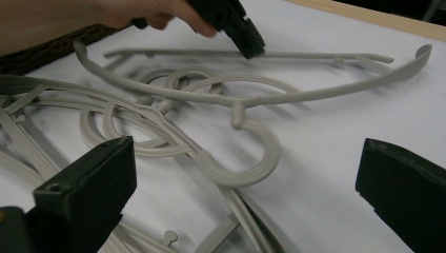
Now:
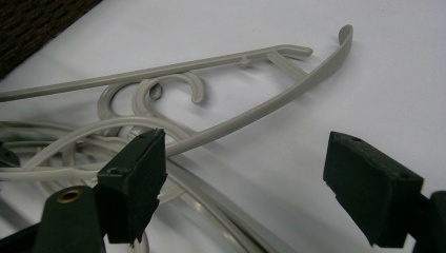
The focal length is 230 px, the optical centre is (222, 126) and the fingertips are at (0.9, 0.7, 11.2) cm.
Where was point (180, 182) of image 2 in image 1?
[191, 143]
